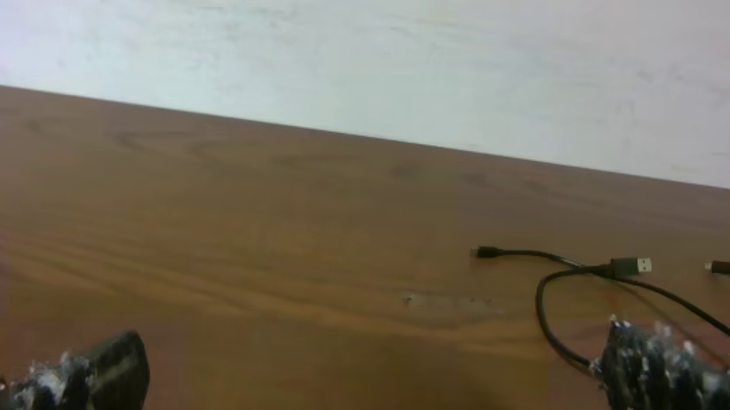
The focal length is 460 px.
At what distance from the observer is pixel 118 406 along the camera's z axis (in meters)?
0.083

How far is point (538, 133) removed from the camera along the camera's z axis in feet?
1.953

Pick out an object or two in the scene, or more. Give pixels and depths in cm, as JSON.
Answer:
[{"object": "metal-tipped plug", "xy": [631, 265], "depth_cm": 40.6}]

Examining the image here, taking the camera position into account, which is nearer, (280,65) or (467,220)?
(467,220)

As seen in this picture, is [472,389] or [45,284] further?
[45,284]

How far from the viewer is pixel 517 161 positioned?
0.601 meters

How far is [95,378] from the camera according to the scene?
7.7cm

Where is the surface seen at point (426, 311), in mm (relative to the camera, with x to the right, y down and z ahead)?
(47, 81, 343)

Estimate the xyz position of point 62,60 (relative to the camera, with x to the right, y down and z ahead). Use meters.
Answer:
(-0.404, -0.192, 0.604)

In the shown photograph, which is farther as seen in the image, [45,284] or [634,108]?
[634,108]

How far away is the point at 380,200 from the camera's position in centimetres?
47.4

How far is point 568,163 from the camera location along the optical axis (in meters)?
0.612

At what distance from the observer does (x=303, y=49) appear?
0.567 metres

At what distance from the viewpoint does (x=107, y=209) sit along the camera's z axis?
0.410 m

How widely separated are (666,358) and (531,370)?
253 millimetres

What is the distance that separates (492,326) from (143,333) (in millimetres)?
244

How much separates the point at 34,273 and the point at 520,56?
0.536 m

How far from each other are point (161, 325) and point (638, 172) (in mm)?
605
